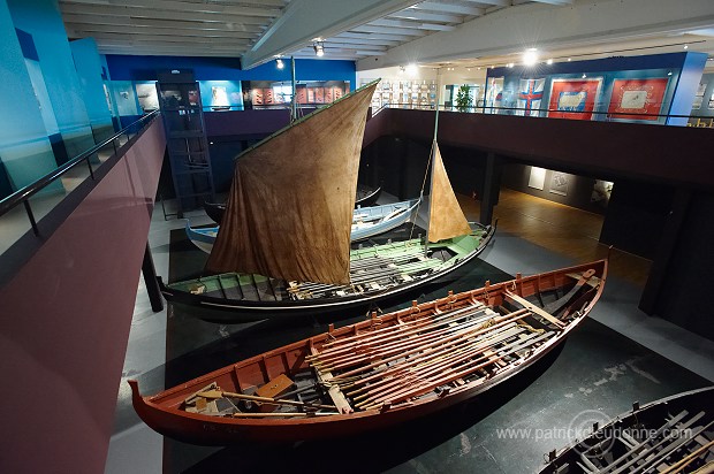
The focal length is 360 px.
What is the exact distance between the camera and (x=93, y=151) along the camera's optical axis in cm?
429

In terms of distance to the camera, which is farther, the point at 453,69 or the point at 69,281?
the point at 453,69

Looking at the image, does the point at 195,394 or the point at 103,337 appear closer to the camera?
the point at 103,337

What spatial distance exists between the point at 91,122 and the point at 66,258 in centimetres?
1064

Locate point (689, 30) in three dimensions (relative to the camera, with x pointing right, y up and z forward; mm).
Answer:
(6874, 4277, 7492)

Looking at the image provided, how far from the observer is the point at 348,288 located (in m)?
9.61

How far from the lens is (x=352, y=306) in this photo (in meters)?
9.04

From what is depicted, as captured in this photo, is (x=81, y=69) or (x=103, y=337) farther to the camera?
(x=81, y=69)

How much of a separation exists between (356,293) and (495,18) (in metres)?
9.20

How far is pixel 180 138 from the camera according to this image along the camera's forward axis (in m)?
16.7

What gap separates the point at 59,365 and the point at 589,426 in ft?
25.6

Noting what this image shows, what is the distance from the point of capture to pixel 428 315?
8055mm

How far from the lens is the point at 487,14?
11195mm

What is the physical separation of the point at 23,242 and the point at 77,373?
1034 mm

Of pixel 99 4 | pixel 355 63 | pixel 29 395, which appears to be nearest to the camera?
pixel 29 395

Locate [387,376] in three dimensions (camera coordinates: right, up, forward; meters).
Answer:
(0.54, -2.48, 6.43)

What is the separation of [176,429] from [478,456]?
4.75 m

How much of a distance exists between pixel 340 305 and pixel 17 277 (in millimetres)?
7055

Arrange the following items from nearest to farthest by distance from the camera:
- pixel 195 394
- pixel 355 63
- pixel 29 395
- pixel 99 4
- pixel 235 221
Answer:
pixel 29 395 < pixel 195 394 < pixel 235 221 < pixel 99 4 < pixel 355 63

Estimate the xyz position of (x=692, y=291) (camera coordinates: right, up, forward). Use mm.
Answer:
(8061, -1313, 8695)

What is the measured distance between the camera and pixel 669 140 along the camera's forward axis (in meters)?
8.41

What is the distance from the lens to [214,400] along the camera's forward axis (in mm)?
5699

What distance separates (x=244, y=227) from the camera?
7.63 meters
